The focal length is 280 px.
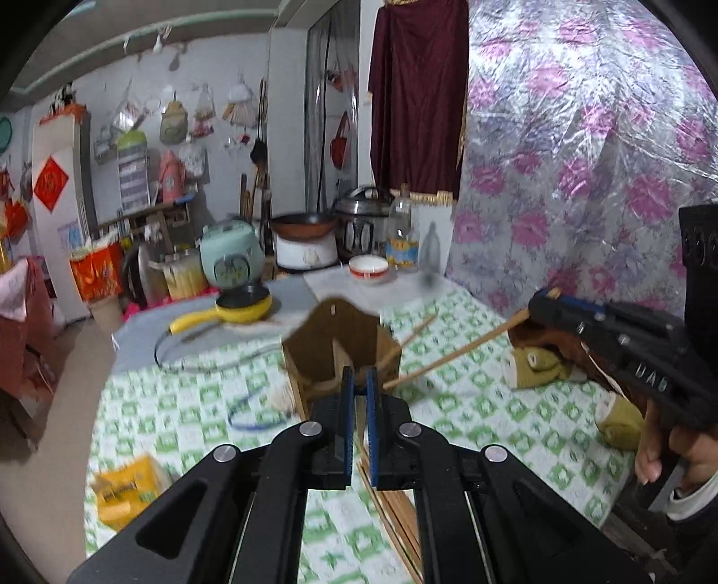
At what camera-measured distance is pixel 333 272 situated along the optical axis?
3.032ft

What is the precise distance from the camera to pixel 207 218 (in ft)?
6.662

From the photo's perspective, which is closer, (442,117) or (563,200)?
(563,200)

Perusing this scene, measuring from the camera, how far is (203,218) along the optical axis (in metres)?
2.009

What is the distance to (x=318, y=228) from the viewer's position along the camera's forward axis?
880mm

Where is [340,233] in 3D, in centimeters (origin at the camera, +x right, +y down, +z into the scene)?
(-7.4, -27.0, 100.9)

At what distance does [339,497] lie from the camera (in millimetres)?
295

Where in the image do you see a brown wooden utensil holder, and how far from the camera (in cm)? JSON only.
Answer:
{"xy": [341, 341], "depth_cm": 38.2}

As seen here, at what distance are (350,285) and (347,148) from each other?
1972mm

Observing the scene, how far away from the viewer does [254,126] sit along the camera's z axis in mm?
1812

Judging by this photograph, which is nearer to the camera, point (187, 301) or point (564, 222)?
point (564, 222)

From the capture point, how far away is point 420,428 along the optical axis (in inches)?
3.12

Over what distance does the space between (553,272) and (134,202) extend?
91.71 inches

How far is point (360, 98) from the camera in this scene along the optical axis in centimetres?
113.3

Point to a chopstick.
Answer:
[457, 350]

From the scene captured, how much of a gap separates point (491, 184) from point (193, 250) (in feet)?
3.113

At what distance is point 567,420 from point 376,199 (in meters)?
0.945

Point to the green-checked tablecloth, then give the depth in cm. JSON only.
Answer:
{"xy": [471, 404], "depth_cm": 42.7}

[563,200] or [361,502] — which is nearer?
[361,502]

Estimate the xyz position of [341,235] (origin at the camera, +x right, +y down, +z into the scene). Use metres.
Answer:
(-0.072, -0.264, 1.006)
